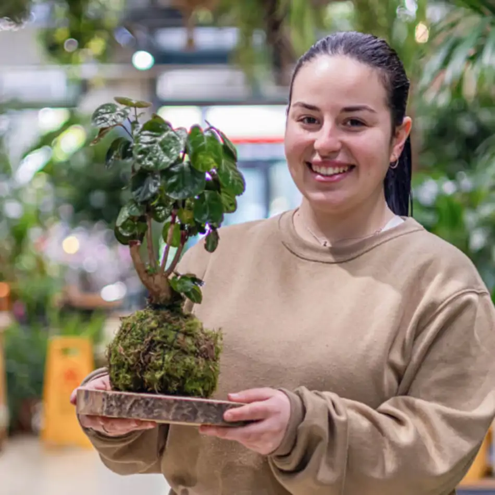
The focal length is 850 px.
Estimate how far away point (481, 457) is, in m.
4.352
